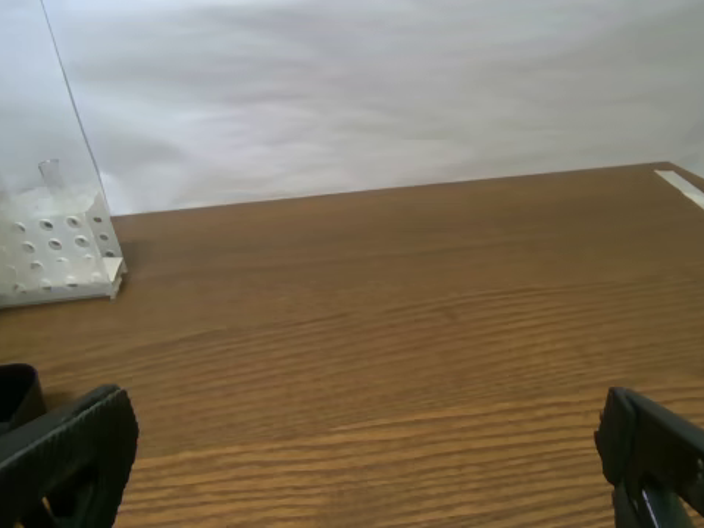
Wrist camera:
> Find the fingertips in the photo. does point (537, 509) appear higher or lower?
lower
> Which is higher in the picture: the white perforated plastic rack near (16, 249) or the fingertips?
the white perforated plastic rack near (16, 249)
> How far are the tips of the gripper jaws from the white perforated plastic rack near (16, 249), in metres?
0.441 m
